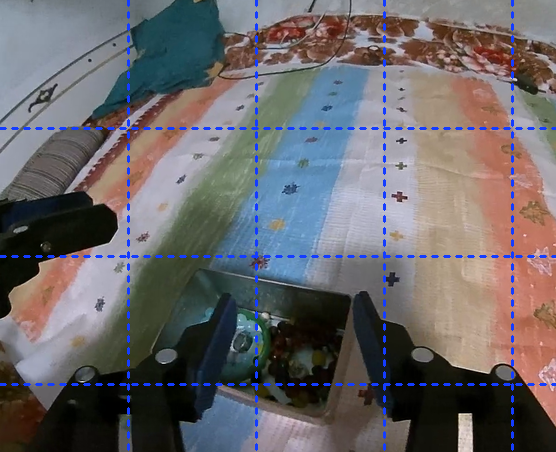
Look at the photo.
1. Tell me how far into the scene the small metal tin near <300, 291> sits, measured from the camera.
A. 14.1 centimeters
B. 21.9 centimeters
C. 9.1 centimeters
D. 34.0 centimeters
B
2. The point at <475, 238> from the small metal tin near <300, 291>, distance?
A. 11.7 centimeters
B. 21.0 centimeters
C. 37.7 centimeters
B
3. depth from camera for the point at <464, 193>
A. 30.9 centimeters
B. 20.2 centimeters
A
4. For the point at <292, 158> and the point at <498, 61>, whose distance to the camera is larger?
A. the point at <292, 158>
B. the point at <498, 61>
B
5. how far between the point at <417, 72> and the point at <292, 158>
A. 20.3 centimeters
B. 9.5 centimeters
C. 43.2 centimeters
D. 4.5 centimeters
C
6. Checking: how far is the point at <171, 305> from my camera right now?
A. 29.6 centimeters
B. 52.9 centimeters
A
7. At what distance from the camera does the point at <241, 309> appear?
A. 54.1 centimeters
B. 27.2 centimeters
B
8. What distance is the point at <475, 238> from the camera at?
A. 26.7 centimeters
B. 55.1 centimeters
A
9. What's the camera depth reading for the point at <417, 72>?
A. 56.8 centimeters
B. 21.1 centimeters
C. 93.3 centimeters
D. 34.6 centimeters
A
